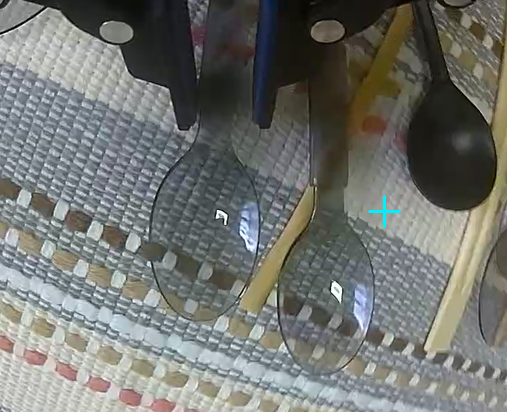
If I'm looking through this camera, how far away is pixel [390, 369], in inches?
6.4 in
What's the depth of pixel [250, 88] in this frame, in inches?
5.2 in
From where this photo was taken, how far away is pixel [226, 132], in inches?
5.3 in
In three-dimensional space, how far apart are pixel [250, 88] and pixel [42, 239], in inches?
3.3 in
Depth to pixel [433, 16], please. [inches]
5.5 in
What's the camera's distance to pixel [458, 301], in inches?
6.3 in
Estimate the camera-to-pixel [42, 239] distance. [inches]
5.1 in
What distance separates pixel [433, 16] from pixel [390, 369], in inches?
5.5 in
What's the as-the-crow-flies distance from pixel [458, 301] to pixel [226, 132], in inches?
4.6 in
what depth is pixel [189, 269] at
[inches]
5.5 in
